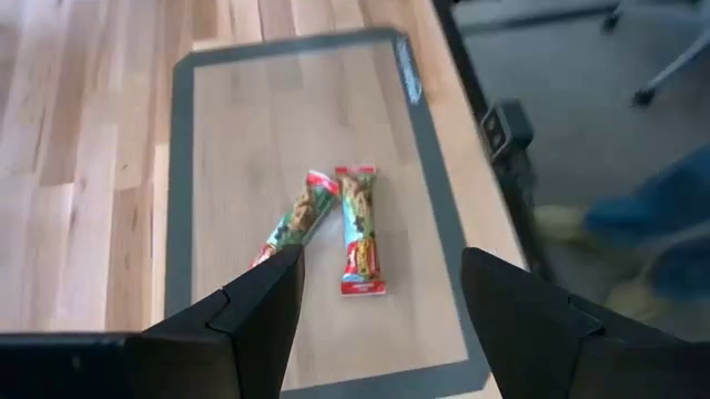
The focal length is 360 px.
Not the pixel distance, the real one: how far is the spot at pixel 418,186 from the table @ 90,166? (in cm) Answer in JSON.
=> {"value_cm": 36.8}
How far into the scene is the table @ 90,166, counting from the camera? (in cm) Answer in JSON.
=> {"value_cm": 40.0}
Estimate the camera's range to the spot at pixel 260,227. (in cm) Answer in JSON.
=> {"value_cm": 37.6}
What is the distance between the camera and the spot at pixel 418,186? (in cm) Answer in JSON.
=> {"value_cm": 39.3}
